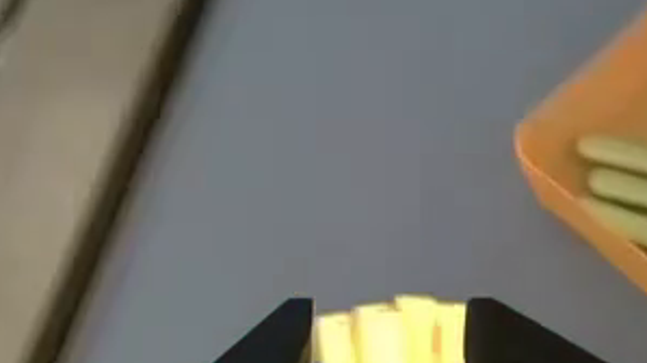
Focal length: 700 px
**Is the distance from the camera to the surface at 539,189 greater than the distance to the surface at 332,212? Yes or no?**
no

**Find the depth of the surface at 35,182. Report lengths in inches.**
67.9in

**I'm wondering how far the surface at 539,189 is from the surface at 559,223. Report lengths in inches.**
1.4in

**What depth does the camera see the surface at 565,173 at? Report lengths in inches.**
17.4in

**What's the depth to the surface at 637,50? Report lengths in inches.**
16.4in

